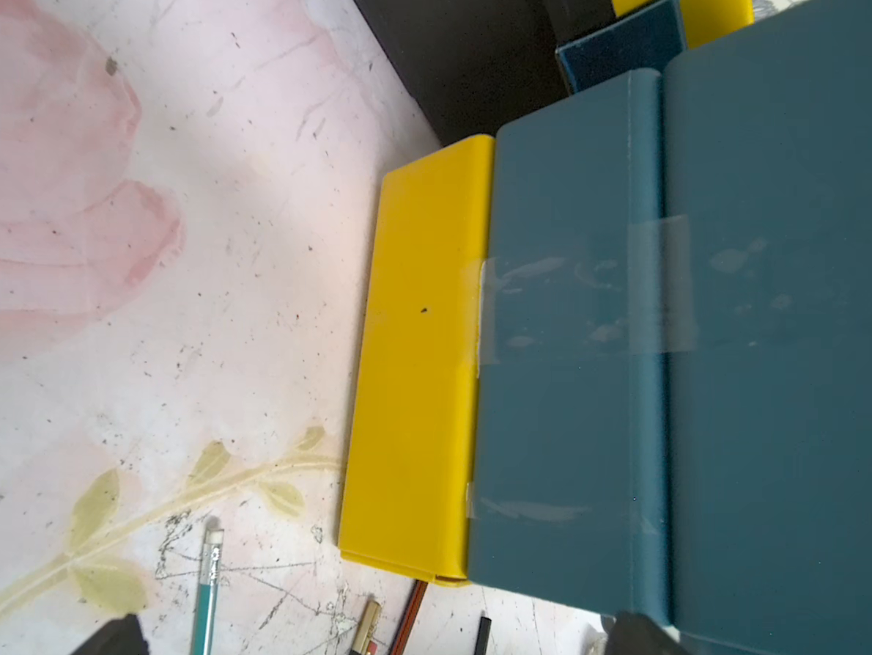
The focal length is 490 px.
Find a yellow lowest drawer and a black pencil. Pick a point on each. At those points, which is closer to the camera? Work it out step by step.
Yellow lowest drawer: at (404, 529), depth ≈ 22.1 cm
Black pencil: at (482, 637), depth ≈ 35.9 cm
Compare the depths: 22.1 < 35.9
Answer: yellow lowest drawer
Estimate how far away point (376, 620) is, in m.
0.273
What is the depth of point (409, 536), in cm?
21.7
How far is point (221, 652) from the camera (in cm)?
20.6
